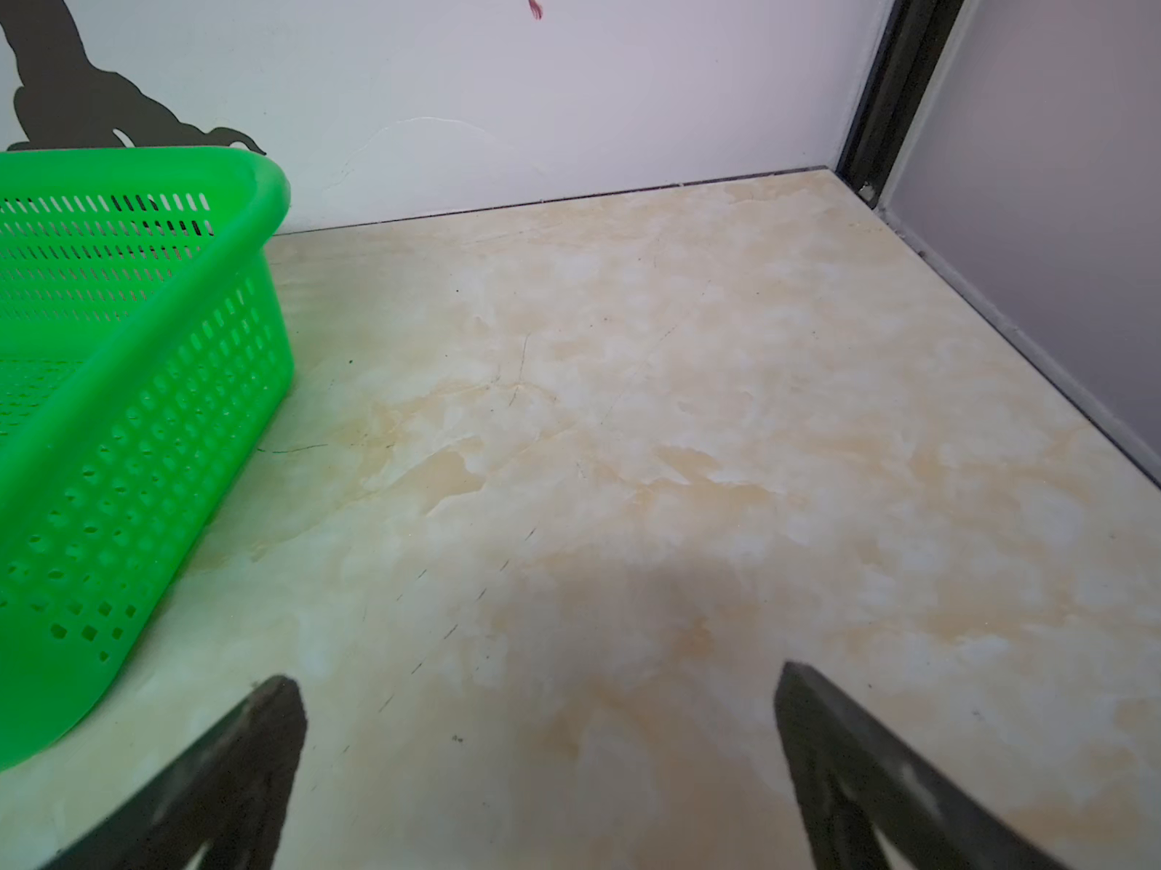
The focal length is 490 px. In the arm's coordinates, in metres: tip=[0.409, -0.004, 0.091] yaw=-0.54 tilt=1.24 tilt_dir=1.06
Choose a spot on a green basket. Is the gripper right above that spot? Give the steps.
Green basket: at (71, 337)
Where the gripper would land: (562, 787)
Gap right in the picture ≈ -0.297 m
Gap up in the picture ≈ 0.212 m
Picture right, in the arm's axes = (cos(yaw), sin(yaw)) = (cos(-0.54), sin(-0.54)) = (0.858, -0.514)
Picture up, in the arm's axes = (-sin(yaw), cos(yaw)) = (0.514, 0.858)
Move = gap right × picture right + gap up × picture up = -0.297 × (0.858, -0.514) + 0.212 × (0.514, 0.858) = (-0.146, 0.335) m
Goal = tip + move = (0.409, -0.004) + (-0.146, 0.335) = (0.263, 0.331) m
Distance to move = √((-0.146)² + 0.335²) = 0.365 m
Lined up (within 0.02 m)? 0.365 ≥ 0.02, so no
